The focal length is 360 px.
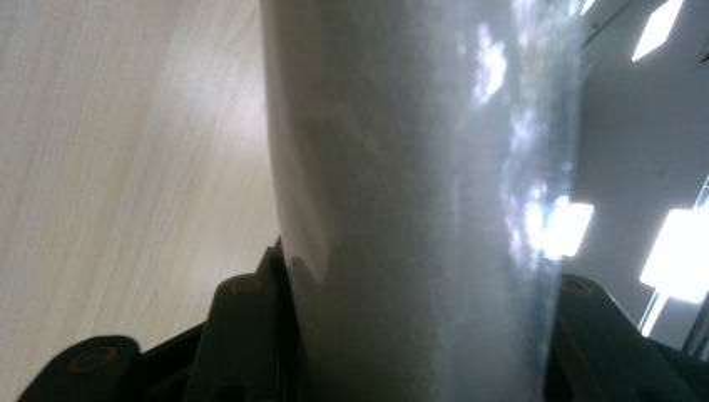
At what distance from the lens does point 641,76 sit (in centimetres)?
242.6

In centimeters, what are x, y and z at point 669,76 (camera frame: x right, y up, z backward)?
(196.7, 78.1, -223.9)

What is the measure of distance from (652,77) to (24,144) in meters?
3.129

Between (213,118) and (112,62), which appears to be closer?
(112,62)

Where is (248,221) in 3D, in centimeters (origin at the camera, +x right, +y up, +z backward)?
(-10.9, -2.1, -37.9)

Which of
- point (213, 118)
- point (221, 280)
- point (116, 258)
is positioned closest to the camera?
point (116, 258)

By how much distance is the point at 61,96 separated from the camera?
0.521 feet

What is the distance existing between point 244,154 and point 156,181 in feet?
0.345

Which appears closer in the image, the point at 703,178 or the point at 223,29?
the point at 223,29

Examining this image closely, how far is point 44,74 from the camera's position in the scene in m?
0.149

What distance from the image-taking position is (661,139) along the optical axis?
2.157 meters

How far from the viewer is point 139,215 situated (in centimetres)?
22.8

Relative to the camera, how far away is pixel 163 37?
199 millimetres

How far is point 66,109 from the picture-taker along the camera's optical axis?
0.535ft

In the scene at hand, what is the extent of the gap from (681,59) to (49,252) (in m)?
3.090

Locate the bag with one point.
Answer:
(418, 193)

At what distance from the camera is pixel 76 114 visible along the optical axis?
0.167 meters

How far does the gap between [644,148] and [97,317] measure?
2852mm
